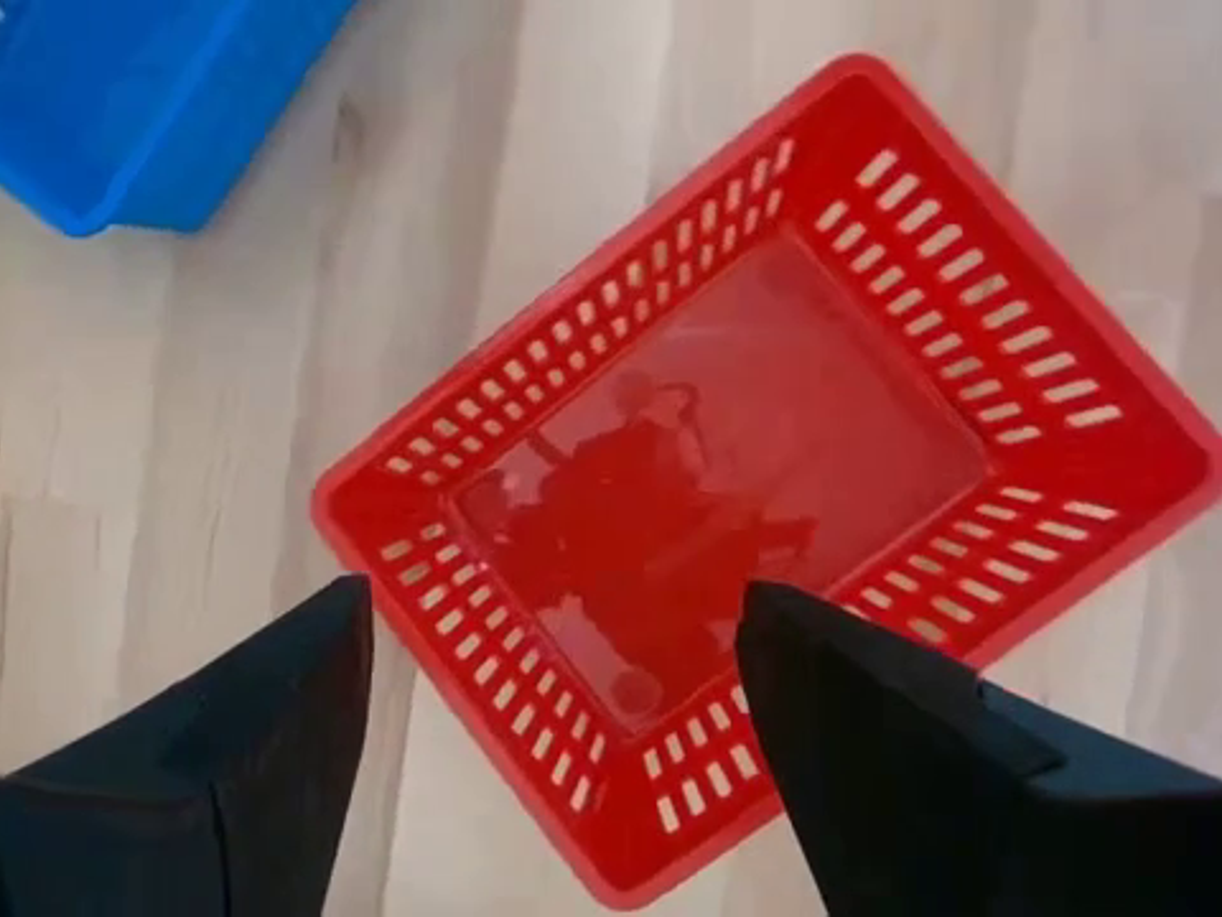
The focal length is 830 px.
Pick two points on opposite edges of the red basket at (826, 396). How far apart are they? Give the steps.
Real size ≈ 15.2 cm
Edges: (463, 717), (1056, 256)
Size in the image = √((1056 − 463)² + (717 − 256)²) = 751 px
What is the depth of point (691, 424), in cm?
22.7
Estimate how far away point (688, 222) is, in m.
0.184
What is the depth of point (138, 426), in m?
0.251
